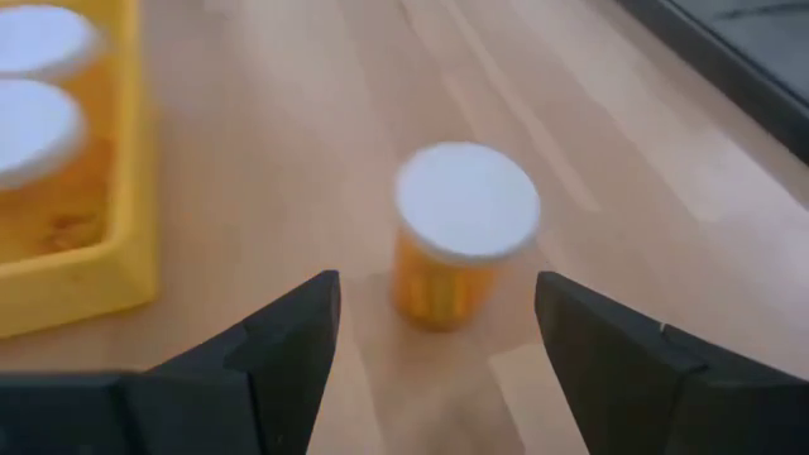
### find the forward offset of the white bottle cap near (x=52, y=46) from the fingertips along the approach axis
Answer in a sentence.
The white bottle cap near (x=52, y=46) is 7 centimeters ahead.

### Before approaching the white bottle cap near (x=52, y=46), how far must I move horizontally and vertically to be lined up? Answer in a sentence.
Move 14 centimeters left and 6 centimeters up to align with the white bottle cap near (x=52, y=46).

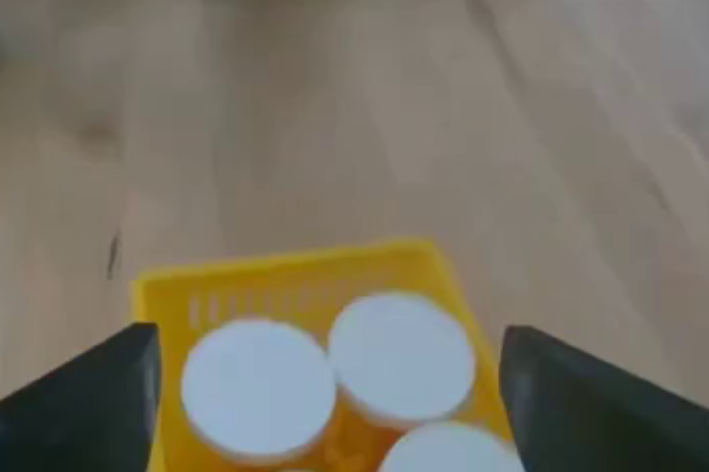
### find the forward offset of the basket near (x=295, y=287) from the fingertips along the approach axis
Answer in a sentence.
The basket near (x=295, y=287) is 13 centimeters ahead.

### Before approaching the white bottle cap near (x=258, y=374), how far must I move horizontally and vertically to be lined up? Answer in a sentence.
Move 1 centimeter left and 5 centimeters down to align with the white bottle cap near (x=258, y=374).

